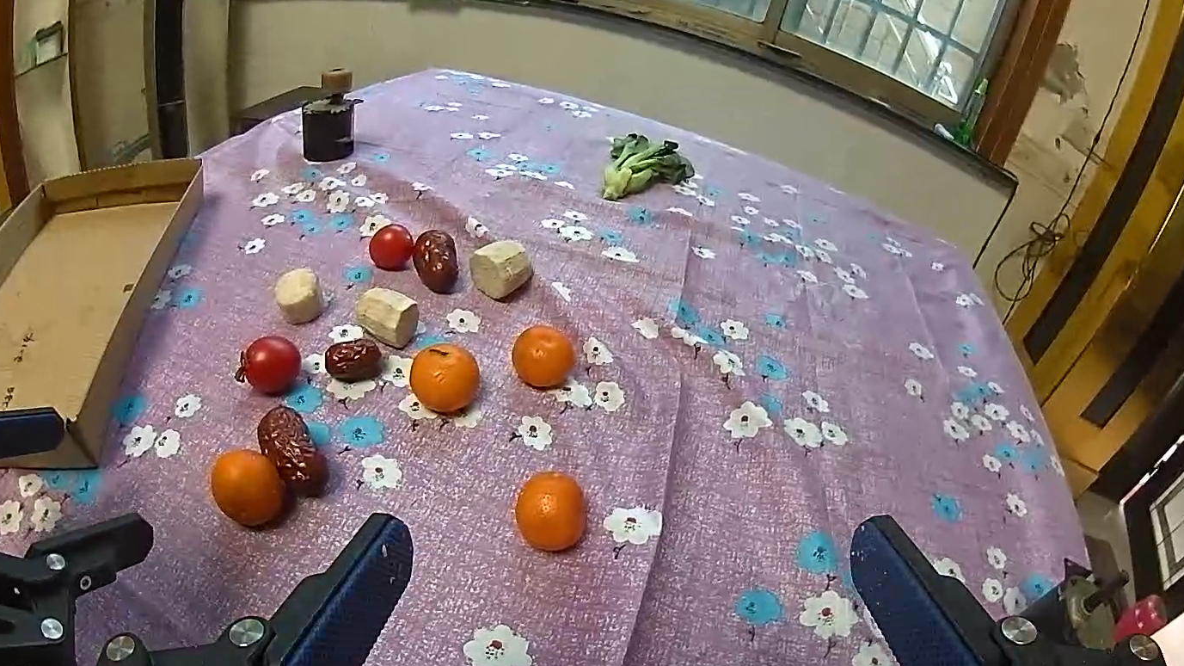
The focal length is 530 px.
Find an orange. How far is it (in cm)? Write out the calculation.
Pixel: (550, 504)
Edges: (515, 513), (584, 509)
Span in pixels = √((584 − 515)² + (513 − 509)²) = 69 px
Actual span ≈ 2.9 cm
Depth = focal length × actual span ÷ span in pixels = 530 × 2.9 ÷ 69 = 22.3 cm
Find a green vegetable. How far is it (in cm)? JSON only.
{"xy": [641, 163], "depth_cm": 52.2}
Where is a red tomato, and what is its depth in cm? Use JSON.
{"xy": [268, 360], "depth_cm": 22.6}
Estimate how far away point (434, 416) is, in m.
0.259
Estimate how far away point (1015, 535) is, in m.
0.285
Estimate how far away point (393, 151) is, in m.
0.487
